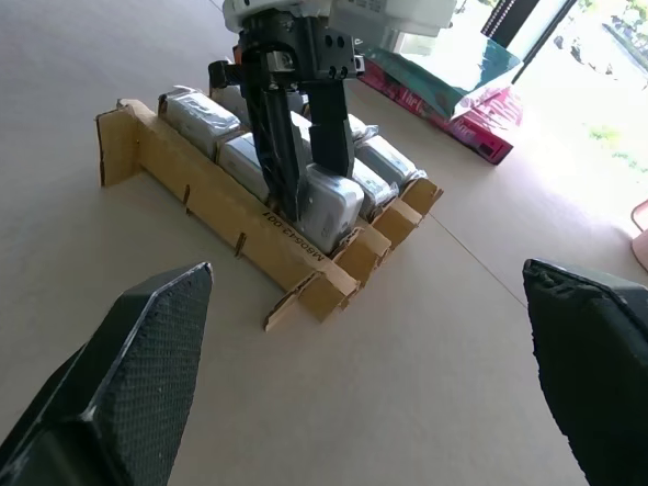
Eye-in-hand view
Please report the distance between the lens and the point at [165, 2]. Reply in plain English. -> The distance from the camera to the point at [165, 2] is 43.2 cm.
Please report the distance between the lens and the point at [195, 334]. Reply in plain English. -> The distance from the camera to the point at [195, 334] is 9.1 cm.
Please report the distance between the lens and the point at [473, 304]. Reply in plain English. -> The distance from the camera to the point at [473, 304] is 32.7 cm.
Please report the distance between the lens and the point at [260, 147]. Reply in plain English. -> The distance from the camera to the point at [260, 147] is 23.6 cm.
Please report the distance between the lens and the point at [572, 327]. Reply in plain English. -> The distance from the camera to the point at [572, 327] is 7.7 cm.
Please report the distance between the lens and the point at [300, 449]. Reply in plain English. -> The distance from the camera to the point at [300, 449] is 21.6 cm.
